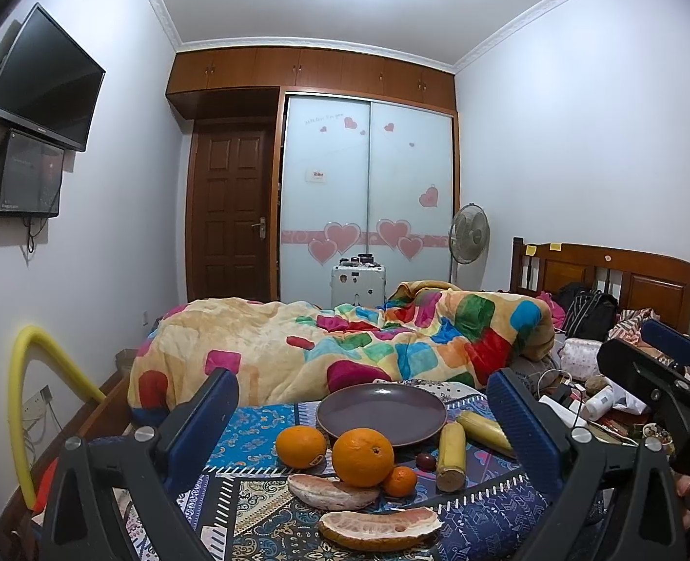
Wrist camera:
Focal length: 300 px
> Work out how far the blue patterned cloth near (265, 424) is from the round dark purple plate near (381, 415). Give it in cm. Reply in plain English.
The blue patterned cloth near (265, 424) and the round dark purple plate near (381, 415) are 18.1 cm apart.
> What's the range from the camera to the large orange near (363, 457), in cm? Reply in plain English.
Measured from the camera, the large orange near (363, 457) is 25.7 cm away.
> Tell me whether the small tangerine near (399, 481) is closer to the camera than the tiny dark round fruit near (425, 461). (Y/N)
Y
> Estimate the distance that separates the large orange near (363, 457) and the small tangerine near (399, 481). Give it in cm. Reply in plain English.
A string stretched from the large orange near (363, 457) to the small tangerine near (399, 481) would measure 5.1 cm.
